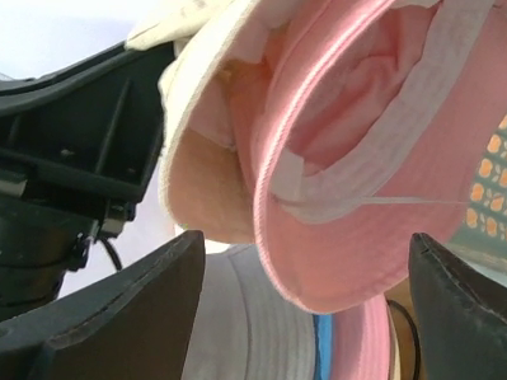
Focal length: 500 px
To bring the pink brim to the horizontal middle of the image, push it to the left.
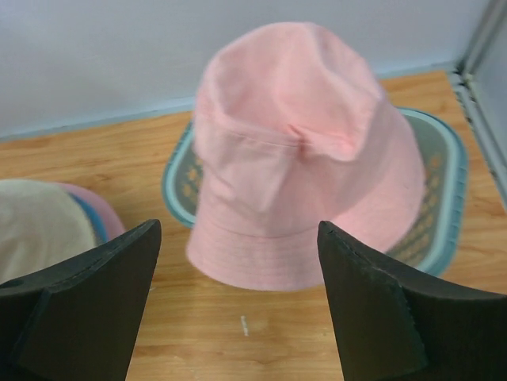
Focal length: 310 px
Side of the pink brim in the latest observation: left.
